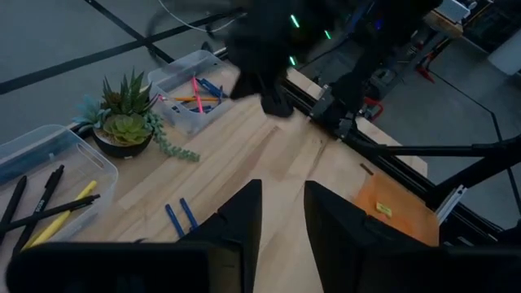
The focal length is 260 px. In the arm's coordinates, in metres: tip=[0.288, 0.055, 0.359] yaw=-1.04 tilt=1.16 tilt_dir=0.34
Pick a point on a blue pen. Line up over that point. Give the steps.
Blue pen: at (167, 206)
Spot straight below the gripper: below the picture
Gap right in the picture: about -0.044 m
Gap up in the picture: about 0.184 m
Picture right, in the arm's axes = (cos(yaw), sin(yaw)) = (cos(-1.04), sin(-1.04)) = (0.506, -0.862)
Picture up, in the arm's axes = (-sin(yaw), cos(yaw)) = (0.862, 0.506)
Move = gap right * picture right + gap up * picture up = -0.044 * (0.506, -0.862) + 0.184 * (0.862, 0.506) = (0.136, 0.131) m
Target = tip + move = (0.288, 0.055) + (0.136, 0.131) = (0.424, 0.186) m
Distance to move = sqrt(0.136^2 + 0.131^2) = 0.189 m
Lined up before the move (within 0.02 m)? 0.189 >= 0.02, so no
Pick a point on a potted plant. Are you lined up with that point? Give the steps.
Potted plant: at (122, 120)
Spot straight below the gripper: below the picture
Gap right in the picture: about -0.151 m
Gap up in the picture: about 0.276 m
Picture right, in the arm's axes = (cos(yaw), sin(yaw)) = (cos(-1.04), sin(-1.04)) = (0.506, -0.862)
Picture up, in the arm's axes = (-sin(yaw), cos(yaw)) = (0.862, 0.506)
Move = gap right * picture right + gap up * picture up = -0.151 * (0.506, -0.862) + 0.276 * (0.862, 0.506) = (0.162, 0.270) m
Target = tip + move = (0.288, 0.055) + (0.162, 0.270) = (0.450, 0.325) m
Distance to move = sqrt(0.162^2 + 0.270^2) = 0.315 m
Lined up (within 0.02 m)? 0.315 >= 0.02, so no
